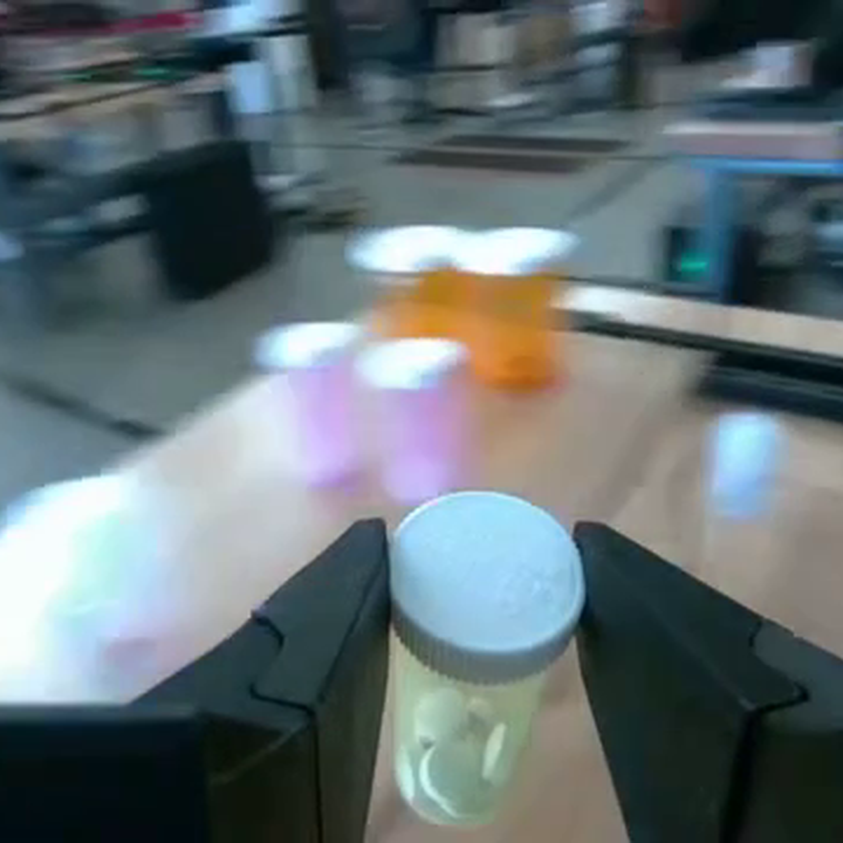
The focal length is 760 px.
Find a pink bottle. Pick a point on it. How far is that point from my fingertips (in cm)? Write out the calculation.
Where the fingertips would meet: at (494, 560), depth ≈ 11.0 cm
Pink bottle: at (410, 366), depth ≈ 25.8 cm
Ahead = object depth - fingertip depth = 25.8 - 11.0 = 14.8 cm
Right of the fingertips ≈ -1.5 cm
Down from the fingertips ≈ -4.0 cm
Total distance = sqrt(ahead^2 + right^2 + down^2) = sqrt(14.8^2 + (-1.5)^2 + (-4.0)^2) = 15.4 cm
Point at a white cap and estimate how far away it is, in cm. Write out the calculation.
Location: (483, 558)
Edge pixels: (488, 492), (488, 682)
Apparent size = 682 - 492 = 190 px
Physical size ≈ 2.6 cm
Distance from the camera = focal length * physical size / apparent size = 760 * 2.6 / 190 = 10.4 cm
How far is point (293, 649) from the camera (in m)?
0.067
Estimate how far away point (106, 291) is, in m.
3.670
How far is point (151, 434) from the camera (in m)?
2.401
